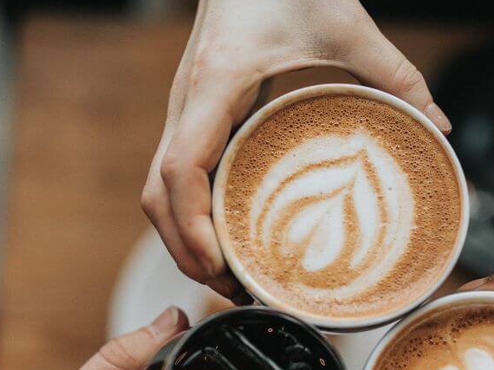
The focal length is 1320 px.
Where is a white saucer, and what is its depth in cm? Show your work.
Location: (196, 300)
Opposite edges: (117, 277), (370, 352)
Apparent size = √((370 - 117)² + (352 - 277)²) = 264 px
Physical size ≈ 13.6 cm
Distance = focal length · physical size / apparent size = 1320 · 13.6 / 264 = 68.0 cm
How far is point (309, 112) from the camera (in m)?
0.561
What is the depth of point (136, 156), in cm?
72.8
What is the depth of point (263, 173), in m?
0.560
